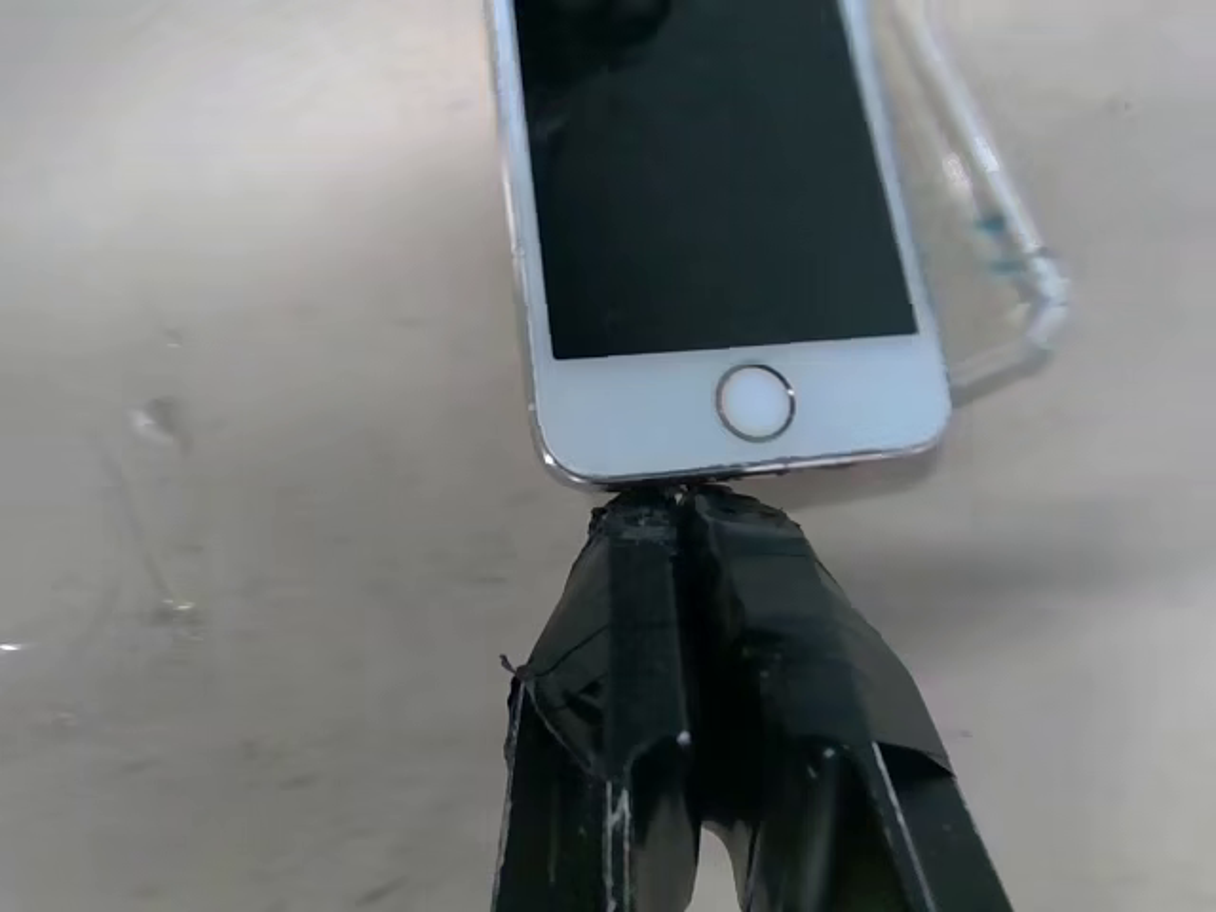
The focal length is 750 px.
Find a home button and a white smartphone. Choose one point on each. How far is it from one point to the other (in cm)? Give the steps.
Home button: at (753, 398), depth ≈ 10.1 cm
White smartphone: at (724, 303), depth ≈ 10.2 cm
Difference in the image plane ≈ 1.4 cm
Depth difference = 10.2 − 10.1 = 0.1 cm
Straight-line distance = √(difference in the image plane² + depth difference²) = √(1.4² + 0.1²) = 1.4 cm
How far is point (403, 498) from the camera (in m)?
0.109
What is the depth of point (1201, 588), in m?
0.107
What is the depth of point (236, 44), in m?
0.119
